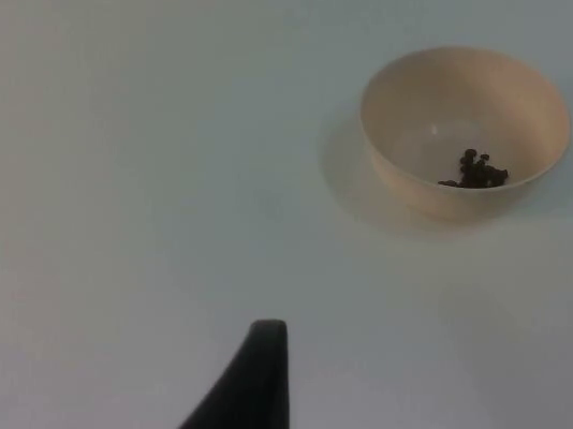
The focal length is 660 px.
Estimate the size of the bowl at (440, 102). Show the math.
Real size ≈ 14.3 cm
Opposite edges: (369, 151), (567, 109)
Size in pixels = √((567 − 369)² + (151 − 109)²) = 202 px
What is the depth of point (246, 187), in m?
0.515
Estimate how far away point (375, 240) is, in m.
0.479
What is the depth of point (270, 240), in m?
0.482
